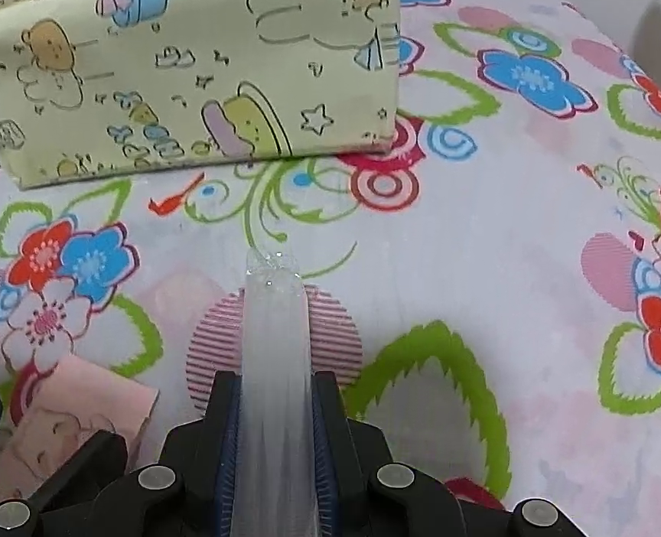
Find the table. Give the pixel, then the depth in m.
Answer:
(545, 217), 0.190 m

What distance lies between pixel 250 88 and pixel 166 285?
8.5cm

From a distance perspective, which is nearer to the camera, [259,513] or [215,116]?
[259,513]

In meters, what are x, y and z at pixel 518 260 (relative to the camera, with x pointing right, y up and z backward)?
(0.074, 0.003, -0.176)

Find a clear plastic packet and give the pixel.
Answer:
[275,433]

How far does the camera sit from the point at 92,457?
0.103 metres

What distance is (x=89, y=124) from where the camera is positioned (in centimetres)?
17.9

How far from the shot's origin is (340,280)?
6.74 inches

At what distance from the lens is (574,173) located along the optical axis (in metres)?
0.208

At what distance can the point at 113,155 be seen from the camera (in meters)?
0.195

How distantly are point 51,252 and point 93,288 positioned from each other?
3.6cm

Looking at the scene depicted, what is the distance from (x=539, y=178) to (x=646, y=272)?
6.7 centimetres

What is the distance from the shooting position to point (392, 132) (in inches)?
7.92

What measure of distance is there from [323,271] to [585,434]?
0.363ft

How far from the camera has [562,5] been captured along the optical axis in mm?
368

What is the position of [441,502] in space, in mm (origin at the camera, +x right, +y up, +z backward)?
(20, -40, -72)

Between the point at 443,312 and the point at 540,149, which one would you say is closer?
the point at 443,312

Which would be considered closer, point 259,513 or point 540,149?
point 259,513

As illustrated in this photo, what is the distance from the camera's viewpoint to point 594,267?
173 millimetres
